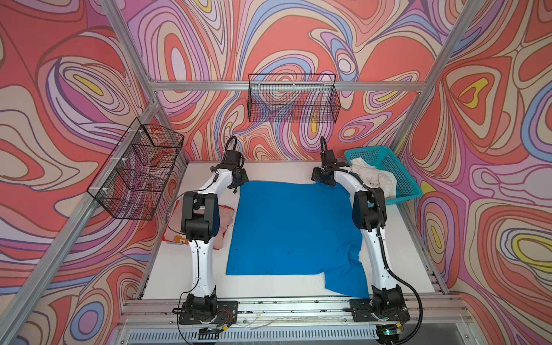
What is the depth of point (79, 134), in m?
0.605
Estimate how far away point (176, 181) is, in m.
1.193
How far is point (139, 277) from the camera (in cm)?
85.4
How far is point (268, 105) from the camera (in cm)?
102.7
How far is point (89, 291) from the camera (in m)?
0.621
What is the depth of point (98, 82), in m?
0.674
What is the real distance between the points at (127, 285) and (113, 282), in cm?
7.2
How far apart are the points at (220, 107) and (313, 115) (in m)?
0.464
